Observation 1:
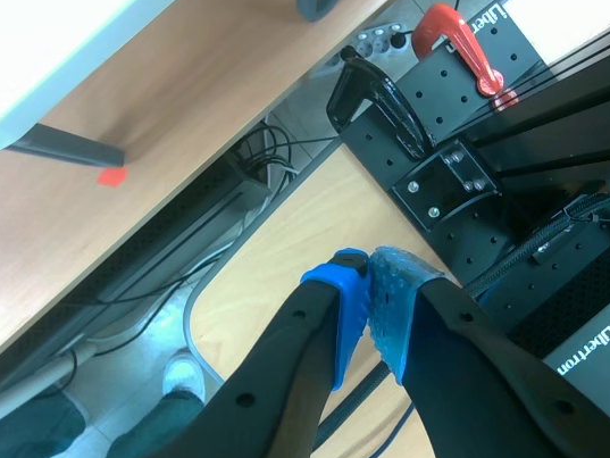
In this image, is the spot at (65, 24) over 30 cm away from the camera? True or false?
false

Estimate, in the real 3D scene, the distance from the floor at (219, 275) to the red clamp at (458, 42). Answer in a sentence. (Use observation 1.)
Going straight from the floor at (219, 275) to the red clamp at (458, 42) covers 30.3 cm.

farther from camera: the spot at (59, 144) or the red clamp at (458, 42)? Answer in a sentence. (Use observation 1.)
Measured from the camera, the farther of the spot at (59, 144) and the red clamp at (458, 42) is the red clamp at (458, 42).

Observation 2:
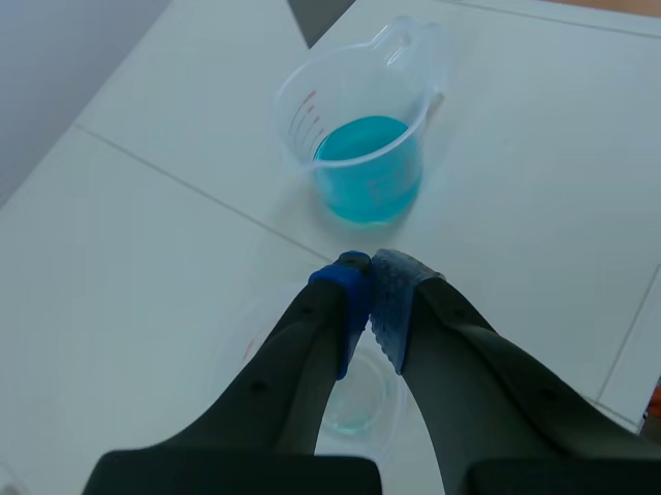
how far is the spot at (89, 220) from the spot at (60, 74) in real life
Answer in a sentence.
Between the spot at (60, 74) and the spot at (89, 220), the distance is 27.7 cm.

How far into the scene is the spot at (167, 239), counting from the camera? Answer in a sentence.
In this image, the depth of the spot at (167, 239) is roughly 34.0 cm.

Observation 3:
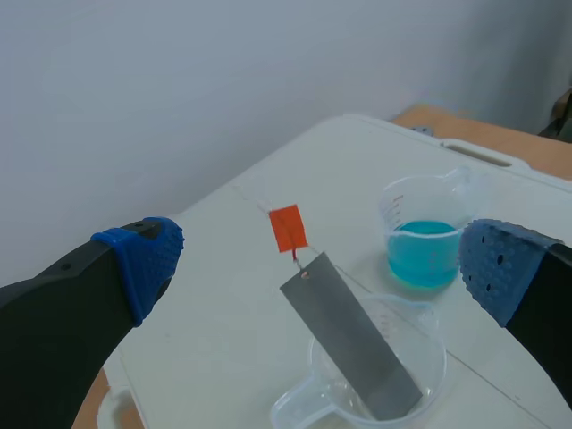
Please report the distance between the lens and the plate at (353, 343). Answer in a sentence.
The estimated depth of the plate at (353, 343) from the camera is 27.5 cm.

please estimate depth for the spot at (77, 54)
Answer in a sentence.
The distance from the camera to the spot at (77, 54) is 50.4 cm.

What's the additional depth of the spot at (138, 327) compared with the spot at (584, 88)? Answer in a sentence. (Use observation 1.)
Measured from the camera, the spot at (138, 327) sits behind the spot at (584, 88) by 97.2 cm.

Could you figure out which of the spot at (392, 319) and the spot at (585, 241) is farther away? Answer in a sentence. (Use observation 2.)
Of the spot at (392, 319) and the spot at (585, 241), the camera is farther from the spot at (585, 241).

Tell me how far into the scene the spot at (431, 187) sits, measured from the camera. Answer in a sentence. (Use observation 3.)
The spot at (431, 187) sits 36.9 cm from the camera.

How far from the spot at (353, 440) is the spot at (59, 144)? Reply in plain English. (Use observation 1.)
Straight-line distance, the spot at (59, 144) to the spot at (353, 440): 36.3 cm.

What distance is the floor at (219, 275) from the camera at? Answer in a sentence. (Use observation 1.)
The camera sees the floor at (219, 275) at a depth of 42.5 cm.

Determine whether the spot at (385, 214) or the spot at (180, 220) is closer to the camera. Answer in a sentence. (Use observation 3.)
Looking at the spot at (385, 214) and the spot at (180, 220), what sits nearer the lens is the spot at (385, 214).

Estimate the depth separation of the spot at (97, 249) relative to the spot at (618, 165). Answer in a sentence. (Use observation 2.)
Seen from the camera, the spot at (97, 249) lies further off than the spot at (618, 165) by about 9.9 cm.

